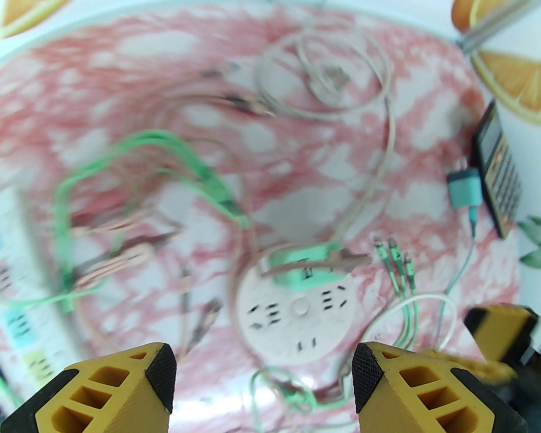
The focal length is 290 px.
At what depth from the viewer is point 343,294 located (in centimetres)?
22.2

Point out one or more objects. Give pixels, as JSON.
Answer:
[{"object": "green plug", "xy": [309, 271]}]

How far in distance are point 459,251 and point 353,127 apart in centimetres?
21.0

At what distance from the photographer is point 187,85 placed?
0.241 meters

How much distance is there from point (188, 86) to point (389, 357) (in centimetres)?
26.0

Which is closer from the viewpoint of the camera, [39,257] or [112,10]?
[39,257]

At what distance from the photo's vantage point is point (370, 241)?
0.869 ft

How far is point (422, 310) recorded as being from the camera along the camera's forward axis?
27.4cm

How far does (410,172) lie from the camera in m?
0.286

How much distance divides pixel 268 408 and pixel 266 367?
4.9 centimetres

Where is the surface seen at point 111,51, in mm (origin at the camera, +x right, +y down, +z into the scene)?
(-159, -175, 227)

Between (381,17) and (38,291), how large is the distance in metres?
0.548

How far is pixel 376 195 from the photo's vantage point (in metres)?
0.272

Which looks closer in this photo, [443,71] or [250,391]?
[250,391]

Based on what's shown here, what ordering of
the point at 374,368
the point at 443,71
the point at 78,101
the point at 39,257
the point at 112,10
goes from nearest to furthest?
the point at 374,368
the point at 39,257
the point at 78,101
the point at 112,10
the point at 443,71

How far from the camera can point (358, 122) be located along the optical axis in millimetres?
277

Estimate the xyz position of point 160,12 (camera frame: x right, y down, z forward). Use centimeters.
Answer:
(-11.7, -23.6, 24.3)

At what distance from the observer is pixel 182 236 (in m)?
0.227
